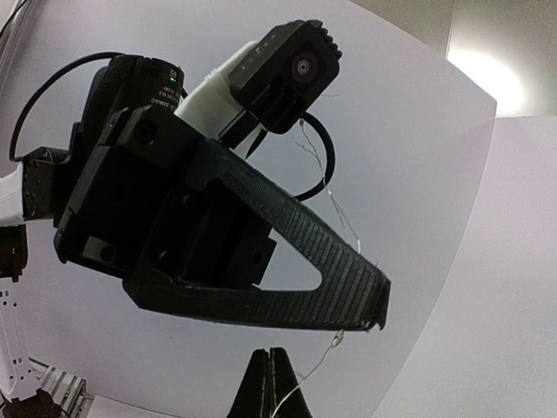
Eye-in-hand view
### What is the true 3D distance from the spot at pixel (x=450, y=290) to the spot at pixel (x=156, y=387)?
0.706 meters

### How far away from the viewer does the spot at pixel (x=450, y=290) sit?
0.606 meters

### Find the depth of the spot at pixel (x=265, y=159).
0.502 meters

